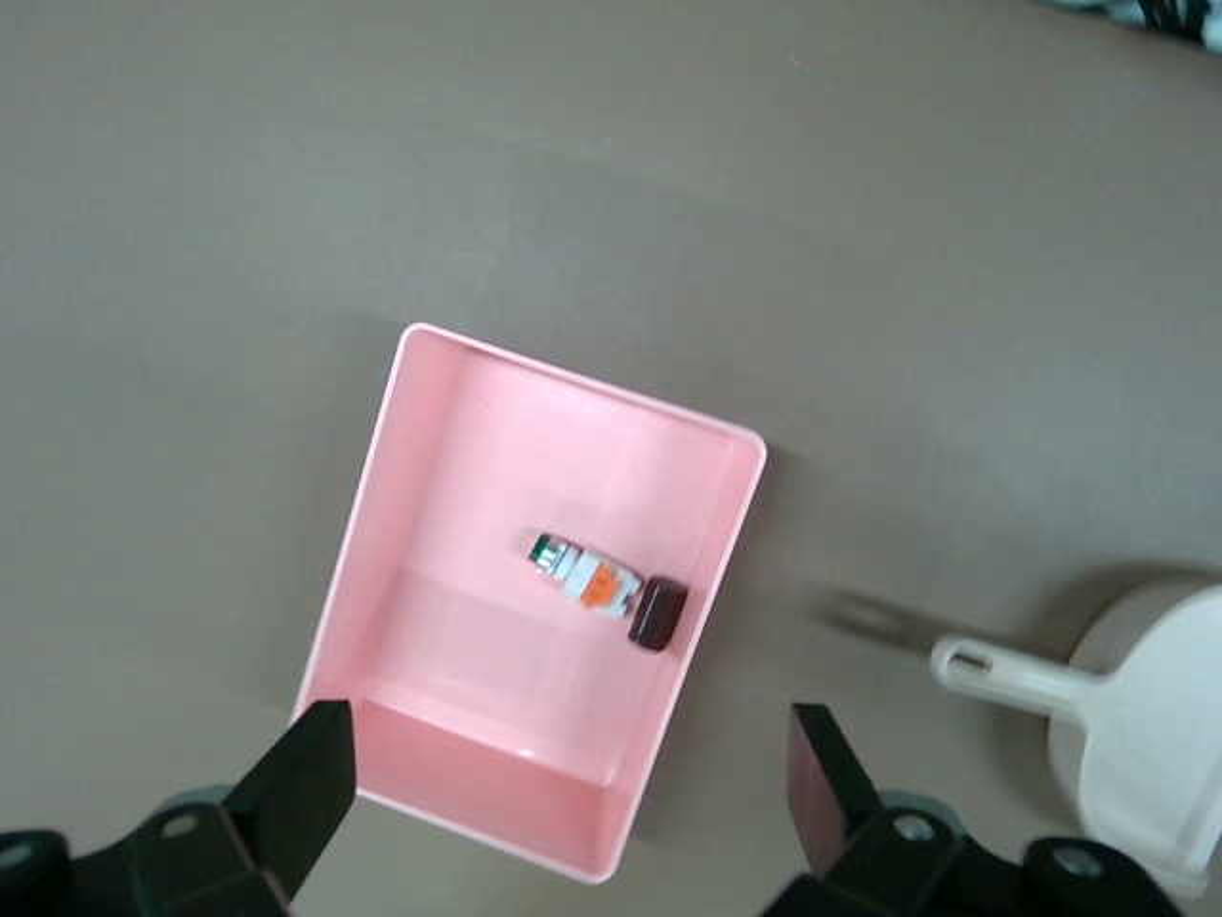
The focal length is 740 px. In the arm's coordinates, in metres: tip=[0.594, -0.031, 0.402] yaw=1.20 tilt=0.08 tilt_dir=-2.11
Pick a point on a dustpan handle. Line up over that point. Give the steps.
Dustpan handle: at (982, 669)
Going straight down, the gripper lands at: (648, 508)
Offset right in the image ≈ 0.231 m
Offset up in the image ≈ -0.109 m
Image right, in the arm's axes = (cos(yaw), sin(yaw)) = (cos(1.20), sin(1.20)) = (0.362, 0.932)
Image up, in the arm's axes = (-sin(yaw), cos(yaw)) = (-0.932, 0.362)
Move = offset right × image right + offset up × image up = 0.231 × (0.362, 0.932) + (-0.109) × (-0.932, 0.362) = (0.185, 0.176) m
Target = tip + move = (0.594, -0.031) + (0.185, 0.176) = (0.779, 0.145) m
Distance to move = √(0.185² + 0.176²) = 0.255 m
Lined up to begin with (within 0.02 m)? 0.255 ≥ 0.02, so no
